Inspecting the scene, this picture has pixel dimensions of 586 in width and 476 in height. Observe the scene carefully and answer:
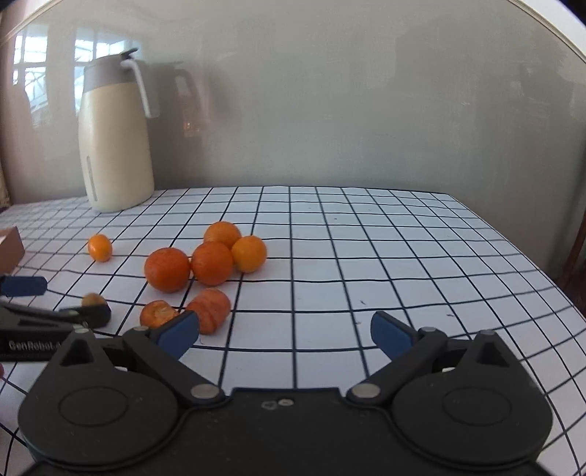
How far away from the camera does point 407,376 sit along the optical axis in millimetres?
61

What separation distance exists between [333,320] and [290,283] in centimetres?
5.8

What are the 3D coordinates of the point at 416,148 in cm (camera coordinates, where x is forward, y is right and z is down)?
(48.0, 26.0, -20.1)

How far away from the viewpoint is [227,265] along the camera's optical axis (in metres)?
0.232

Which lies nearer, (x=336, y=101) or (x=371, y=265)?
(x=371, y=265)

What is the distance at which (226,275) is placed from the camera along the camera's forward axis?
0.234 meters

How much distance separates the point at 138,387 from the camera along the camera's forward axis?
0.171 ft

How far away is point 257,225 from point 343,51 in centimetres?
36.1

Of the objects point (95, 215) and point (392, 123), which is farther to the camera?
point (392, 123)

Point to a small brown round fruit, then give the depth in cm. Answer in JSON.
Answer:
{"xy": [93, 300], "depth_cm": 18.1}

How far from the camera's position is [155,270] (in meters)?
0.214

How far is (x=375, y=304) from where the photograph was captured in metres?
0.221

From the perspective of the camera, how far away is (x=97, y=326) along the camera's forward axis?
17.7 cm

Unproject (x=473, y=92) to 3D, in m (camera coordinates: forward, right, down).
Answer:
(0.409, 0.395, -0.331)

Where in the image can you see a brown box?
[11,247]

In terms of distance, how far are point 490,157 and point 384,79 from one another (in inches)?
12.29

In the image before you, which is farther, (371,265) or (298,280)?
(371,265)

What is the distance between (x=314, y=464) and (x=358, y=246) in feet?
0.927

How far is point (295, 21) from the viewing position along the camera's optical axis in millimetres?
368

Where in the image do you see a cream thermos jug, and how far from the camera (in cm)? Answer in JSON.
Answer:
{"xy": [113, 135], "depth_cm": 34.2}
